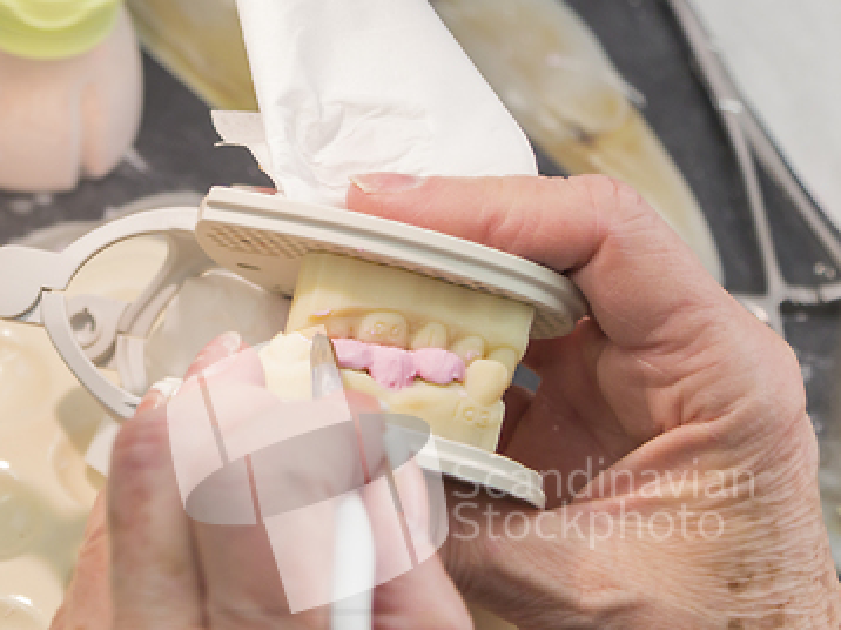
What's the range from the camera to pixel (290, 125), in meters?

Somewhere near 0.423m.

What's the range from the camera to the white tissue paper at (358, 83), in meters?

Somewhere near 0.440m.

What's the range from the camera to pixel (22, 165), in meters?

Somewhere near 0.561m.

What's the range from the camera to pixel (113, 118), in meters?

Somewhere near 0.568m.

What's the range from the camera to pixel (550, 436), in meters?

Somewhere near 0.518m.

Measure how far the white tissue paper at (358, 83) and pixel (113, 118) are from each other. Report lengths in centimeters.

I get 15.9cm.

